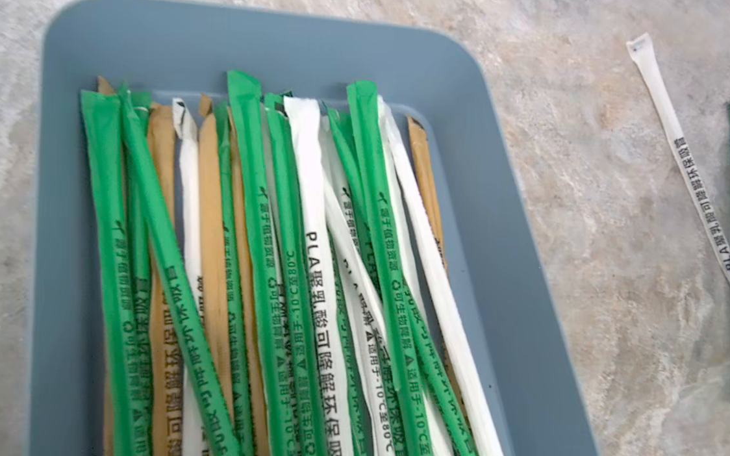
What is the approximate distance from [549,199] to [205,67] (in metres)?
0.198

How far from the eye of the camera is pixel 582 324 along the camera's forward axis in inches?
9.34

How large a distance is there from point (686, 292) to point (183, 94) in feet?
0.992

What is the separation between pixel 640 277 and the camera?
265 millimetres

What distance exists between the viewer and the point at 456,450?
0.172m

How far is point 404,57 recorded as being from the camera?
0.753 feet

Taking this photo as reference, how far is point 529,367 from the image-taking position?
0.621 feet

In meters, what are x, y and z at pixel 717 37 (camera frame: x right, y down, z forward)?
(0.297, -0.148, 0.406)

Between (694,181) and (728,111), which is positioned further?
(728,111)

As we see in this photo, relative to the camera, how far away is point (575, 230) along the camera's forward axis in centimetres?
26.3

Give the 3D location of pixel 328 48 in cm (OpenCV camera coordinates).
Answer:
(-1.8, -7.8, 21.5)

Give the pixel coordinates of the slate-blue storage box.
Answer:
[58, 223]

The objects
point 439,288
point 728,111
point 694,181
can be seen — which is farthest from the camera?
point 728,111

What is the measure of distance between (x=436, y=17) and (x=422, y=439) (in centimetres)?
24.3

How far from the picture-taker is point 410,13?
11.49 inches

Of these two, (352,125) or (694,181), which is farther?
(694,181)

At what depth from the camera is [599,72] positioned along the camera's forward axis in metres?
0.332

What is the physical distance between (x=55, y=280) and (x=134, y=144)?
62mm
